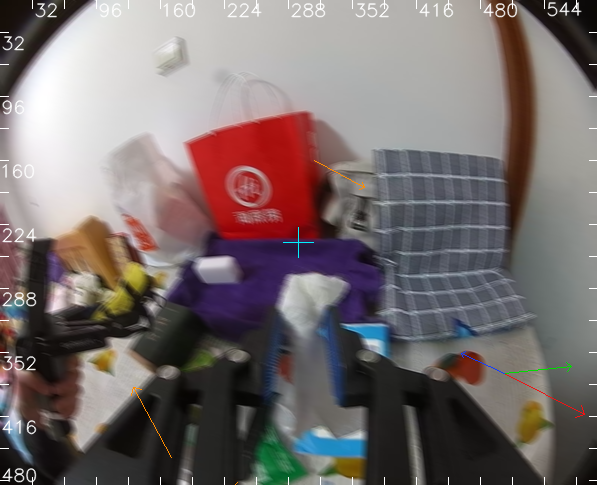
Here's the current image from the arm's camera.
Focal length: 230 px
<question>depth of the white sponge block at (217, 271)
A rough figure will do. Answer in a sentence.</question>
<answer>It's 16 in away.</answer>
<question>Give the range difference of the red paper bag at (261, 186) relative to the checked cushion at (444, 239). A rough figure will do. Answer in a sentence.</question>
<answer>The red paper bag at (261, 186) sits 3 in further back.</answer>
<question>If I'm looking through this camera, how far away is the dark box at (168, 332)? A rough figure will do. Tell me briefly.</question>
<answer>Approximately 11 in.</answer>
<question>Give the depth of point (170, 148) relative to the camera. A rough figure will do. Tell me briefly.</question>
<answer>20 in from the camera.</answer>
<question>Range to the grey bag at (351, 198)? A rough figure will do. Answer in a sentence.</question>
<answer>The depth is 16 in.</answer>
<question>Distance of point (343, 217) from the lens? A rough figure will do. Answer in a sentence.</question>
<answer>I'd say 17 in.</answer>
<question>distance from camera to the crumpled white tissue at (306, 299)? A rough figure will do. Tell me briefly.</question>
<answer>5 in or so.</answer>
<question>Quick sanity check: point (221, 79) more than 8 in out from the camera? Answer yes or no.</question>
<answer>Yes</answer>
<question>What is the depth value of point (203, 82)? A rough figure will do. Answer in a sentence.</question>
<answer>The depth is 15 in.</answer>
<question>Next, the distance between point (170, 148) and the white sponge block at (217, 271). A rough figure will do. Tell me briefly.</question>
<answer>Roughly 15 in.</answer>
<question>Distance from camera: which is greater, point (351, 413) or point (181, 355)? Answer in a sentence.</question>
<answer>I think point (181, 355).</answer>
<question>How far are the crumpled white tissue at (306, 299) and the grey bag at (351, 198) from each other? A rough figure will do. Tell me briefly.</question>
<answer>Around 13 in, point to point.</answer>
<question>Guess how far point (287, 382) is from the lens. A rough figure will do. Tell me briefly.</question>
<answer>Close to 11 in.</answer>
